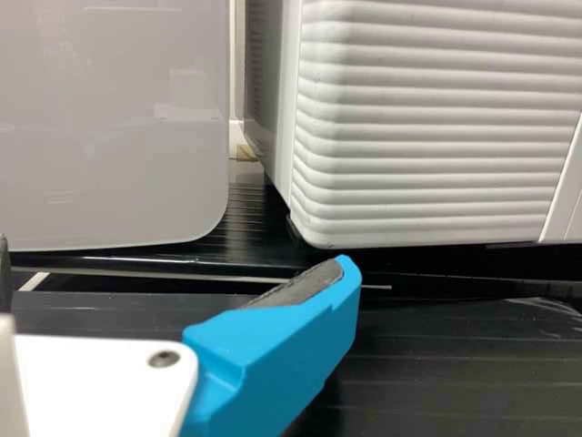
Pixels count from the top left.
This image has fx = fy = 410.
In terms of distance to the camera, between the spot at pixel (371, 136) and the spot at pixel (157, 289) the larger belongs to the spot at pixel (157, 289).
Out of the spot at pixel (409, 242) and the spot at pixel (539, 391), the one further from the camera is the spot at pixel (409, 242).
Looking at the spot at pixel (142, 325) and the spot at pixel (322, 273), what sits nearer the lens is the spot at pixel (322, 273).
Going straight from the spot at pixel (409, 242) to the spot at pixel (322, 273) covers 14.7 cm.
The camera is separated from the spot at pixel (56, 231) by 27.3 cm.
